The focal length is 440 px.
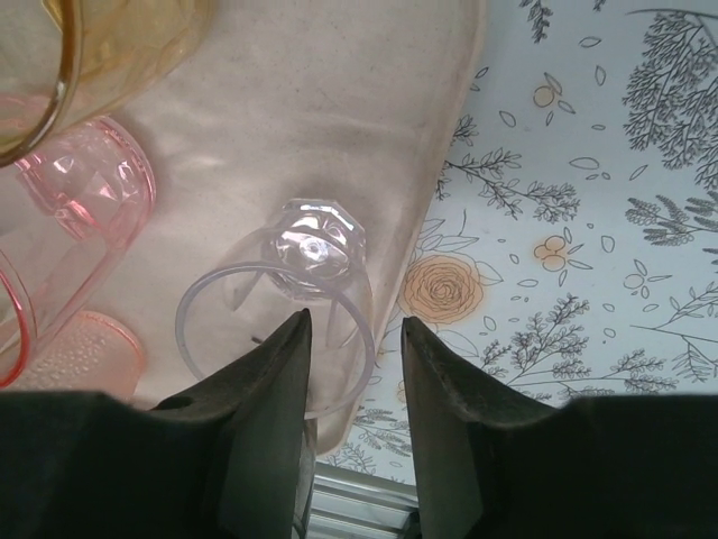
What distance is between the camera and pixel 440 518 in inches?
3.22

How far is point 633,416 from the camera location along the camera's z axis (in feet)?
0.11

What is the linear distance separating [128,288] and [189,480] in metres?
0.20

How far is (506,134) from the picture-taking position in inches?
6.68

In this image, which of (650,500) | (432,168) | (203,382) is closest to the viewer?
(650,500)

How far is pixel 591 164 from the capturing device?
172 millimetres

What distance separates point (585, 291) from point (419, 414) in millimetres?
133

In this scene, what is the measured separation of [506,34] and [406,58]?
0.04 meters

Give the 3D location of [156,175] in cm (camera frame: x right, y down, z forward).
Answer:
(-8.9, -4.0, 19.1)

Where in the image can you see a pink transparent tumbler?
(94,180)

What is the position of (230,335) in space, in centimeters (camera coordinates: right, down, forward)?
(-6.4, 3.3, 21.5)

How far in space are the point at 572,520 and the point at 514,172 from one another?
15.8 centimetres

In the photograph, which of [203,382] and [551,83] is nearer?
[203,382]

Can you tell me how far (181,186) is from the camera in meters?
0.19

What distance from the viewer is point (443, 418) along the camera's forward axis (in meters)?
0.07

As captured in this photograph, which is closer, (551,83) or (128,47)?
(128,47)

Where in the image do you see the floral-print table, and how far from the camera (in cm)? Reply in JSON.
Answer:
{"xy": [585, 226], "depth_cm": 18.5}

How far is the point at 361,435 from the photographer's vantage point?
0.874 ft

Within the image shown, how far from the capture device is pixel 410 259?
0.658 feet
